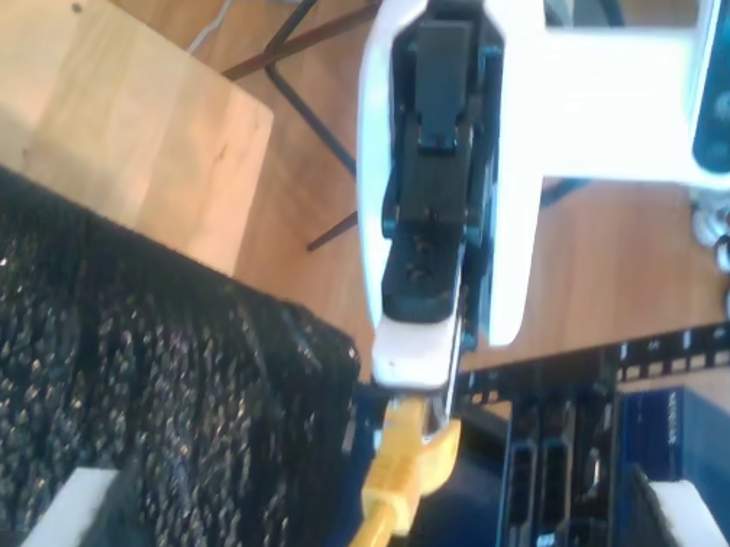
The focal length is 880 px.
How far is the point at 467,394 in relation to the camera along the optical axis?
2.210 feet

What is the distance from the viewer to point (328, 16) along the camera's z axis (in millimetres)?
1969

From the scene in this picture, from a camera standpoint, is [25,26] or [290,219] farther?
[290,219]

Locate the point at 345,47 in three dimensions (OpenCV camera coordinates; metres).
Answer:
(-0.045, -0.520, 2.030)

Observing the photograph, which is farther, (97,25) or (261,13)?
(261,13)

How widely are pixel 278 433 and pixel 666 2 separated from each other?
9.203ft

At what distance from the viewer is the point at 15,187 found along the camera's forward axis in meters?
0.499

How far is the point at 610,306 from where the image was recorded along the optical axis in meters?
2.456

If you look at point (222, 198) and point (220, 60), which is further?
point (220, 60)

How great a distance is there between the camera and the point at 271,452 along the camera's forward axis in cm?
58.0

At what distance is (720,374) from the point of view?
0.518 metres

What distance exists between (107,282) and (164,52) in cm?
24.6

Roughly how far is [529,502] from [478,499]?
16.2 cm

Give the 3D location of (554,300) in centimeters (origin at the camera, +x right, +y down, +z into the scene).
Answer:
(49.2, 7.0, 228.4)

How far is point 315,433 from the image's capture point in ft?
1.994

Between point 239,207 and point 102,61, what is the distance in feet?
0.489

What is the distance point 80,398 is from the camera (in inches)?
19.76
